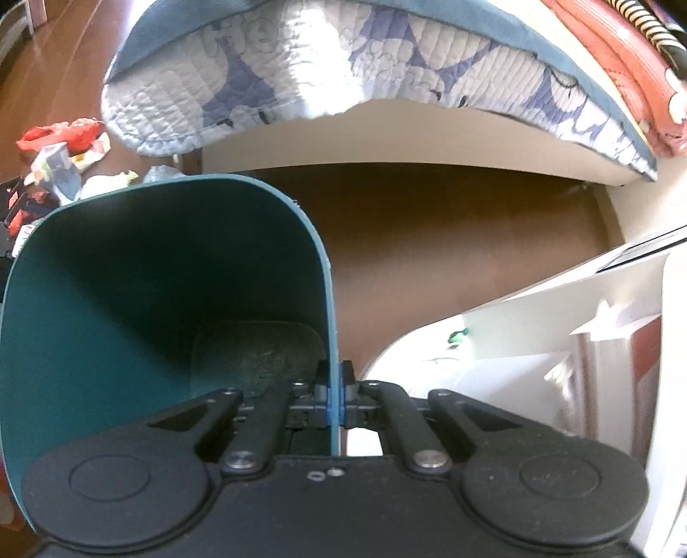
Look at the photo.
Q1. For the log: distance between the surface at <540, 187> and the surface at <539, 381>?
[A] 240.2 cm [B] 77.5 cm [C] 44.1 cm [D] 136.5 cm
A1. B

Q2. Could you estimate how far the surface at <192, 132> is from the camera?
[A] 18.7 cm [B] 9.3 cm
A2. A

Q3. The surface at <381, 118> is how far from the camera?
[A] 118.0 cm [B] 26.6 cm [C] 12.6 cm [D] 56.0 cm
A3. B

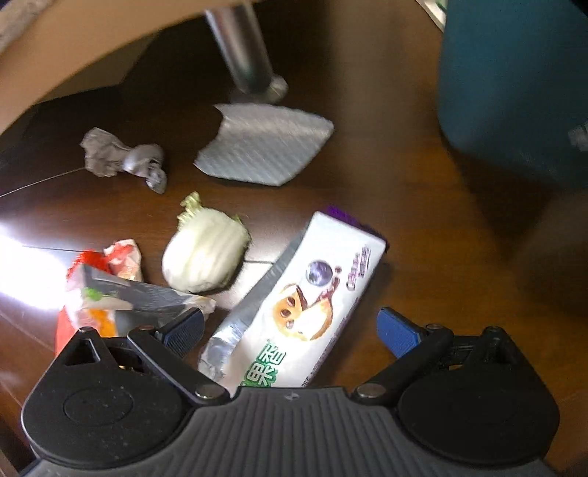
Q4. For the log: distance between the surface at <304, 214> and the surface at <381, 22>?
[A] 42.2 cm [B] 21.9 cm
A4. A

Q5. Could you estimate how far the surface at <436, 262> is from the camera?
[A] 8.3 cm [B] 21.3 cm [C] 13.3 cm [D] 34.1 cm
A5. B

Q6. The surface at <355, 153> is how far from the camera?
[A] 14.6 cm [B] 26.1 cm [C] 46.4 cm [D] 82.8 cm
A6. B

